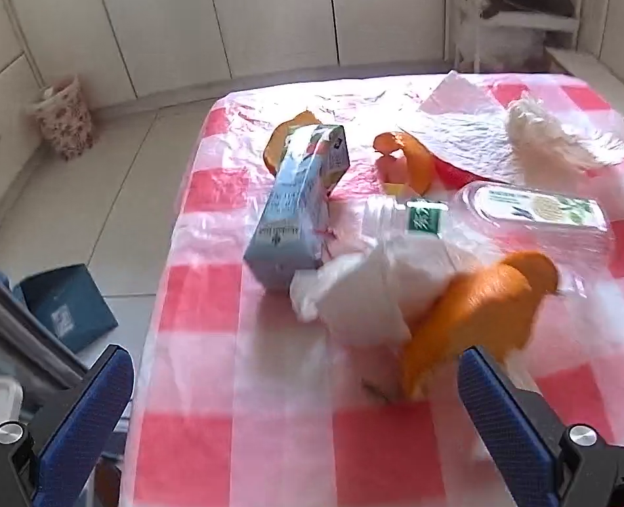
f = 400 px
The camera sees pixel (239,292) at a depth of 26.7 centimeters.
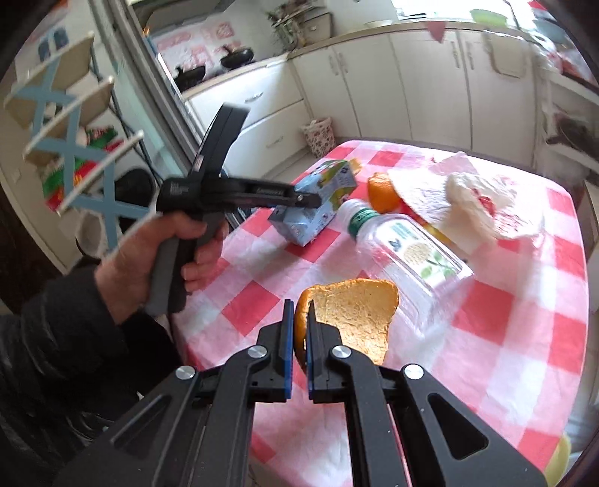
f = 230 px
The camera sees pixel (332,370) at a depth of 7.4 centimeters.
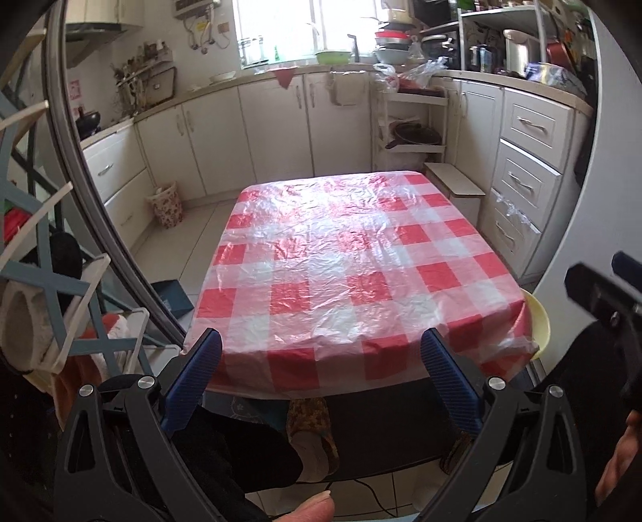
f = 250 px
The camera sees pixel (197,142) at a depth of 125.3 centimeters.
